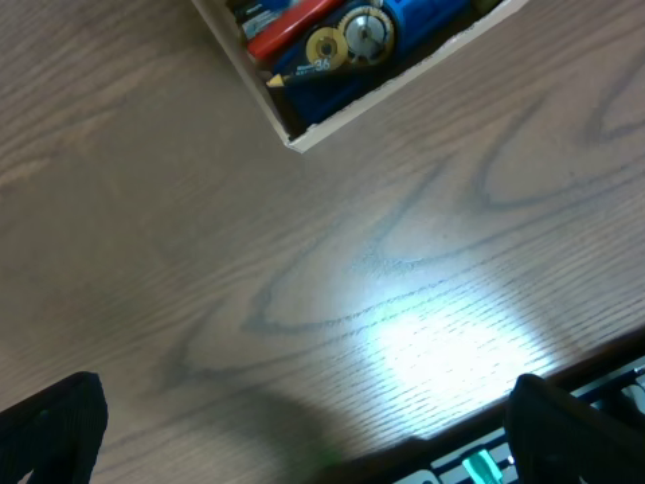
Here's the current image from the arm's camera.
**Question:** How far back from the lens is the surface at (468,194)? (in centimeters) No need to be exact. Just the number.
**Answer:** 35

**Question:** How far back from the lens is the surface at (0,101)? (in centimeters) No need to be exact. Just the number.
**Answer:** 36

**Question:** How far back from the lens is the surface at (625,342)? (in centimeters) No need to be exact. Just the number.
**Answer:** 36

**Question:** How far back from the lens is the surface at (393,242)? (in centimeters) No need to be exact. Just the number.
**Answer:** 36

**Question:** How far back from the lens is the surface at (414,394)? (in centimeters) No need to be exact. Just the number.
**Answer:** 38

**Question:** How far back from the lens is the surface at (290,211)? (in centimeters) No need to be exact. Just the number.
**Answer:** 36

